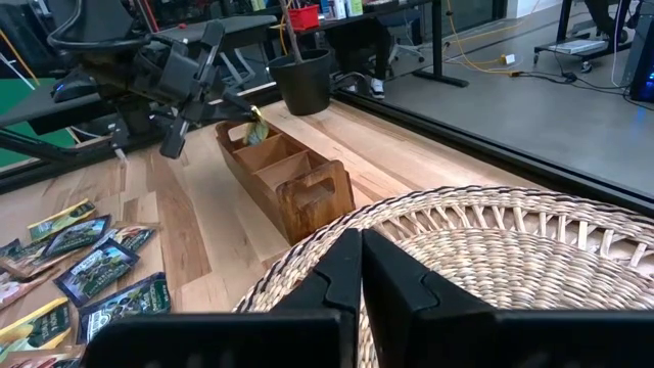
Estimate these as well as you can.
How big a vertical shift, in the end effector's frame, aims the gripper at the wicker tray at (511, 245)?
down by 8.5 cm
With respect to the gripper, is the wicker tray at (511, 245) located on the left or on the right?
right
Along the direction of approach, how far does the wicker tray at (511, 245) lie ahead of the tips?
approx. 13.7 cm
